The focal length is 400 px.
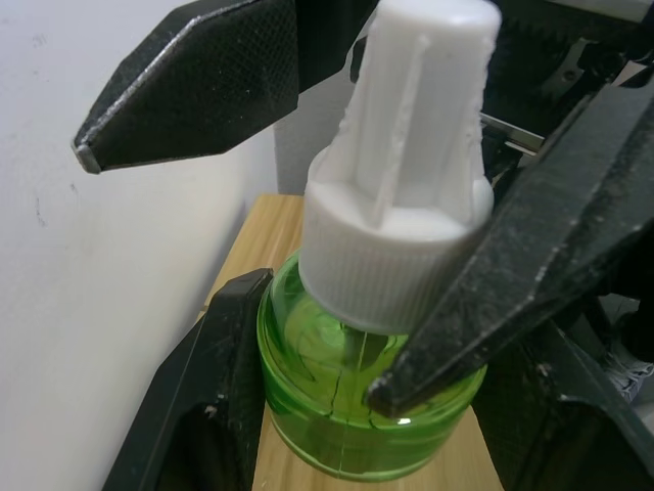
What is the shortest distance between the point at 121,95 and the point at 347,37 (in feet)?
0.161

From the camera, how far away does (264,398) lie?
0.246 ft

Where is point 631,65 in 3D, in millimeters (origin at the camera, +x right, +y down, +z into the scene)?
(65, -38, 84)

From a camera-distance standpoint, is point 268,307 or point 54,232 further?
point 54,232

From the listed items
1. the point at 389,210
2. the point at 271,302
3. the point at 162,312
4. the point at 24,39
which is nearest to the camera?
the point at 389,210

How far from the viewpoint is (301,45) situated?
7.6 centimetres

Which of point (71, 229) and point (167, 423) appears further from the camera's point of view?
point (71, 229)

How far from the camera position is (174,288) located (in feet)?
1.122

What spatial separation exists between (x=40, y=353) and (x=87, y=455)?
80 mm

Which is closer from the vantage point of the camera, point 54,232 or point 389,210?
point 389,210

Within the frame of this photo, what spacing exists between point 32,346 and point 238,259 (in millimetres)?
260

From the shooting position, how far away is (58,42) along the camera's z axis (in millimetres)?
212

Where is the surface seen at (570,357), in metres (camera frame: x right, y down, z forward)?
(0.038, 0.017, 0.062)

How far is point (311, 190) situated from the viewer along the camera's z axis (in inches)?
2.26

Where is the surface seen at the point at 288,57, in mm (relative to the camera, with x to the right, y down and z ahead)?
(-7, -34, 74)

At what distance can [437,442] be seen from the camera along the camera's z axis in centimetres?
7.1

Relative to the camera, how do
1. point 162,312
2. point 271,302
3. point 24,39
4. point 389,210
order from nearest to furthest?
point 389,210 → point 271,302 → point 24,39 → point 162,312

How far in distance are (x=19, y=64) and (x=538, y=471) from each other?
250 mm

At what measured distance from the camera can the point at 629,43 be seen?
0.275 ft

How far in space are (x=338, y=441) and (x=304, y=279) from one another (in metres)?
0.027

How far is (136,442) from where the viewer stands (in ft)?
0.179

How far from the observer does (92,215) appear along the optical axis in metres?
0.241

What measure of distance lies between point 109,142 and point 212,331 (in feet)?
0.107
